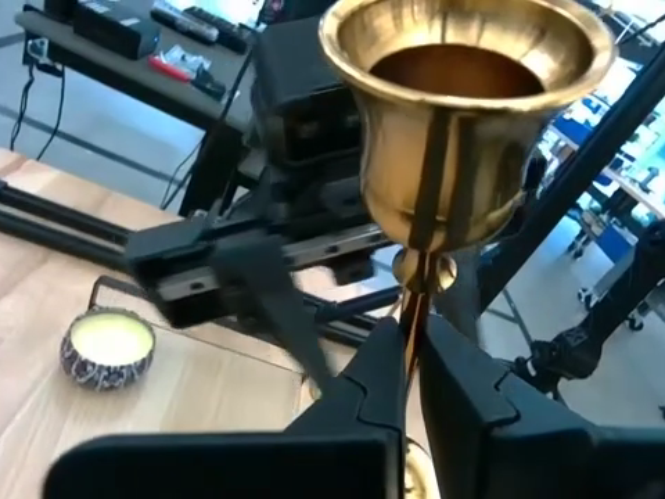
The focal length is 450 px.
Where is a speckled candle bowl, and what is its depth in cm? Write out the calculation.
Pixel: (107, 345)
Edge pixels: (107, 308), (107, 390)
Size in the image = 390 - 308 = 82 px
Physical size ≈ 6.2 cm
Depth = focal length × physical size / size in the image = 450 × 6.2 / 82 = 34.0 cm
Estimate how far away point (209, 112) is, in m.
0.86
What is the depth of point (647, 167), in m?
4.29
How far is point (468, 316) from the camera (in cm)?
16.8
